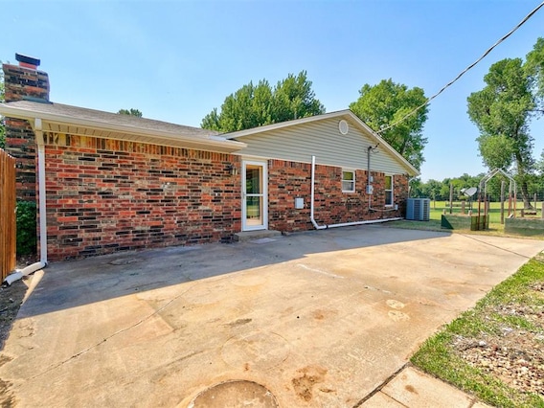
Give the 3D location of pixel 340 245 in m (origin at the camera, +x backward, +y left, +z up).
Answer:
(-6.49, -1.71, -1.04)

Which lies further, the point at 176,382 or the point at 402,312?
the point at 402,312

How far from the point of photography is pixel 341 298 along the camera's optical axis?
315cm

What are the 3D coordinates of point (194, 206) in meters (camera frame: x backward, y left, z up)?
(-6.54, 1.93, -0.06)

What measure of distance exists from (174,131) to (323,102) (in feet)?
80.2

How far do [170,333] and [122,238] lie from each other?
3.95 meters

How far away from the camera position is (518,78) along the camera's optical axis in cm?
2337

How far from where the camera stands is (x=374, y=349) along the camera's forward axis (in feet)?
6.90

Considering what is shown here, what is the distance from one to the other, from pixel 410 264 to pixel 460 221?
6.19 meters

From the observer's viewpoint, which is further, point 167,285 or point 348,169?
point 348,169

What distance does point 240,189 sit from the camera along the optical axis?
748 centimetres

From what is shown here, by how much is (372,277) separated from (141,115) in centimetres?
3312

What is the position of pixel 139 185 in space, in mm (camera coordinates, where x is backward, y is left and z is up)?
(-5755, 2920, 413)

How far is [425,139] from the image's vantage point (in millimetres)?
27677

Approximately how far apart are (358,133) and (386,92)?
63.8 feet

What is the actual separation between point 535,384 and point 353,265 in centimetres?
296

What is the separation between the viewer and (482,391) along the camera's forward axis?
1.61 meters

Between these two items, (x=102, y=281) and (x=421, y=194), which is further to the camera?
(x=421, y=194)

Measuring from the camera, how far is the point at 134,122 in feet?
21.7

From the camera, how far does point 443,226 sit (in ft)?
32.0

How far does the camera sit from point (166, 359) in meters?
1.99

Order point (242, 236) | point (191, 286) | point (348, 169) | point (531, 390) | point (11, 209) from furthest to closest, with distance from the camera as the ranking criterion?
point (348, 169)
point (242, 236)
point (11, 209)
point (191, 286)
point (531, 390)

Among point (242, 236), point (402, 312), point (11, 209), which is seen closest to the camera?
point (402, 312)
